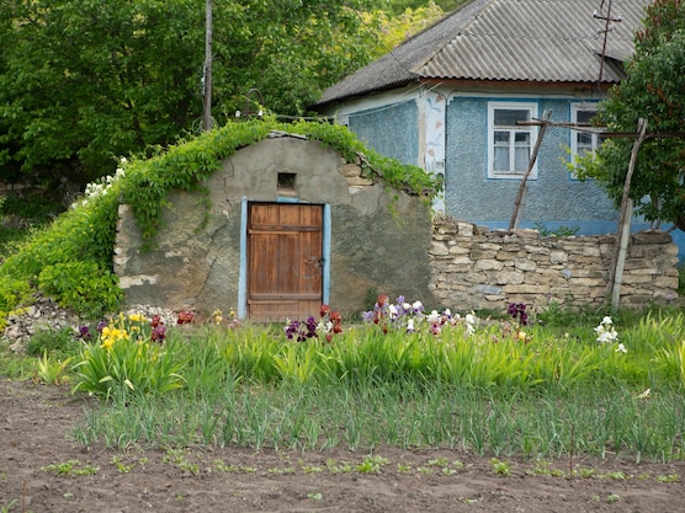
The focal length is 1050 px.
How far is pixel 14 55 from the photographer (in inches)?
909

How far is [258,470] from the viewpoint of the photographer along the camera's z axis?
583cm

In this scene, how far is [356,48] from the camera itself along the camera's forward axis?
25.6 metres

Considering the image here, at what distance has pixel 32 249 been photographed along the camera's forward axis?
12.8m

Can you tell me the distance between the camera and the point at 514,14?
19738 mm

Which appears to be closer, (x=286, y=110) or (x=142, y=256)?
(x=142, y=256)

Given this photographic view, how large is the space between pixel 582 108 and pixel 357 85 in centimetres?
468

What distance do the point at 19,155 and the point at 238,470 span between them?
65.2 ft

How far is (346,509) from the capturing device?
5.13m

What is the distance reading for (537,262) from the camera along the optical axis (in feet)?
45.2

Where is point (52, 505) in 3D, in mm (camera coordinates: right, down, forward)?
(-1425, 1223, 5156)

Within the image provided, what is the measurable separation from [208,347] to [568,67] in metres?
11.3

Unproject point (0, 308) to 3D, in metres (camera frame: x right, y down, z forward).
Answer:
(-3.73, 0.56, 11.45)

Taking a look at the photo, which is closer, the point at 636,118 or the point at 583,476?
the point at 583,476

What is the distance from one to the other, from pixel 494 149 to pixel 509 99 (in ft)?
2.95

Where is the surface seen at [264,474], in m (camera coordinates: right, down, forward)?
(-0.43, 1.20, 5.76)

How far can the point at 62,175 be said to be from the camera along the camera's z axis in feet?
86.1

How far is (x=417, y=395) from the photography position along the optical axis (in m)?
7.48

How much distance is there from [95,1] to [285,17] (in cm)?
442

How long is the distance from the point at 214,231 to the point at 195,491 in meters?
7.30

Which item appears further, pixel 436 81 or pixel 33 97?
pixel 33 97

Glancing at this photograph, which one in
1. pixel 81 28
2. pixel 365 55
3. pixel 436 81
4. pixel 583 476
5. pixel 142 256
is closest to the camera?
pixel 583 476

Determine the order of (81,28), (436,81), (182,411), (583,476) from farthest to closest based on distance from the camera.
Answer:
(81,28) > (436,81) > (182,411) > (583,476)
